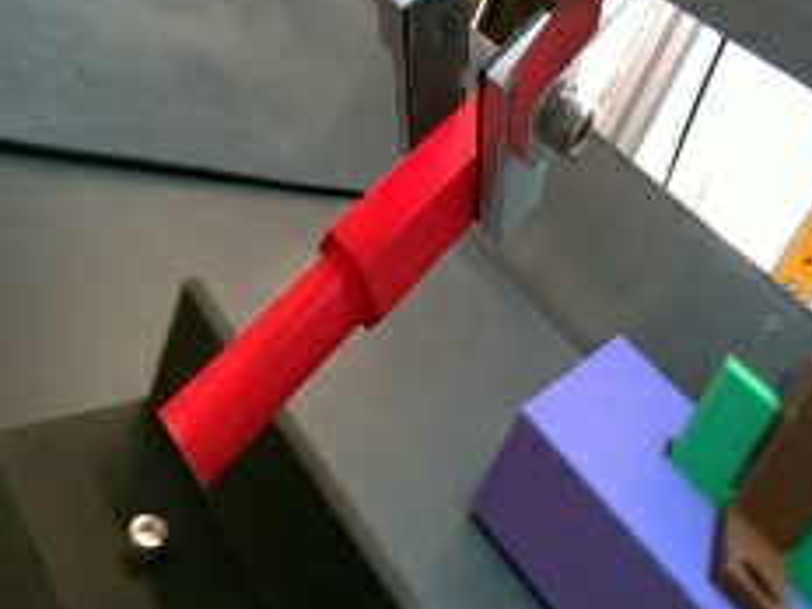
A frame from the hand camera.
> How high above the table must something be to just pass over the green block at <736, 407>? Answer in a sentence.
Its top is 10.7 cm up.
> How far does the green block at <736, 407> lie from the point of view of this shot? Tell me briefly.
About 30.3 cm from the camera.
